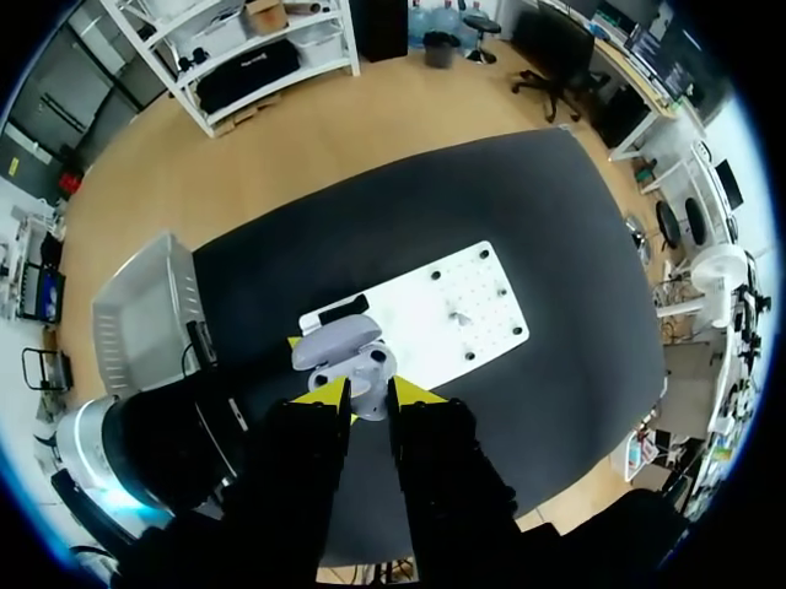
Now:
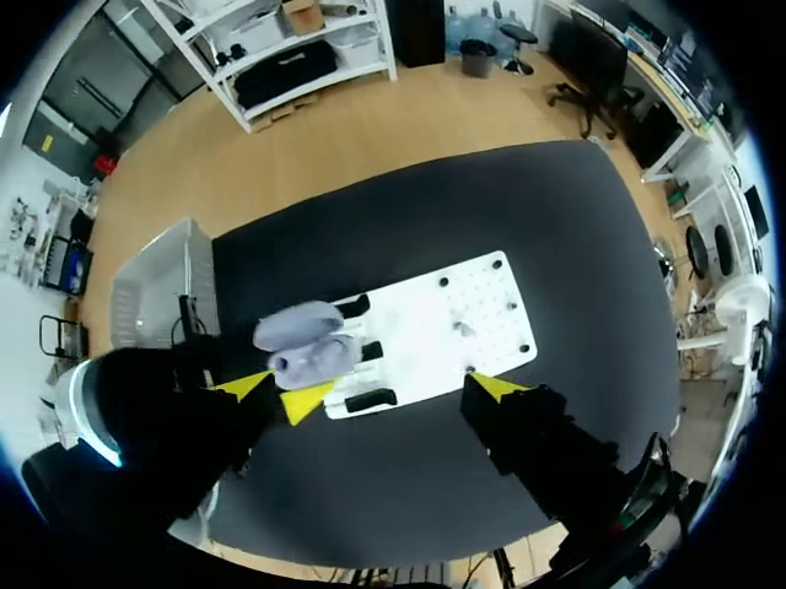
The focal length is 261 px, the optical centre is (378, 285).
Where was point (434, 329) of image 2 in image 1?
[431, 320]
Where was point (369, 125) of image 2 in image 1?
[334, 123]
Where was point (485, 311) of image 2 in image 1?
[477, 299]
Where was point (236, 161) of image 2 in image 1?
[202, 168]
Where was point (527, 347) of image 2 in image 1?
[520, 330]
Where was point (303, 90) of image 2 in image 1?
[266, 90]
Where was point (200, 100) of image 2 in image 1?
[162, 107]
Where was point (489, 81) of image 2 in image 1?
[452, 72]
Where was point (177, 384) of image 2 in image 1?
[202, 418]
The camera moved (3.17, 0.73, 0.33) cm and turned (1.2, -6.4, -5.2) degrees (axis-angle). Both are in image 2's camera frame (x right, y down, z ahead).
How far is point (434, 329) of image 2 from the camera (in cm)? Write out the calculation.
Match in image 1: (431, 320)
Lens distortion: small
Without the rotation = (431, 320) rotated by (-1.2, 6.4, 5.2) degrees = (459, 333)
Shift in x = 459 − 434 = 25 px
Pixels from centre = 459 − 378 = 81 px
Depth = (focal length × move right − pixels from centre × move ahead) / shift = (261 × 3.17 − 81 × 0.33) / 25 = (827.37 − 26.73) / 25 = 800.64 / 25 = 32.0 cm
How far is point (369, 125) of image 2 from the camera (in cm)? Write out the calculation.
Match in image 1: (334, 123)
Lens distortion: too large to triangulate
Estimated depth ≈ 135.6 cm
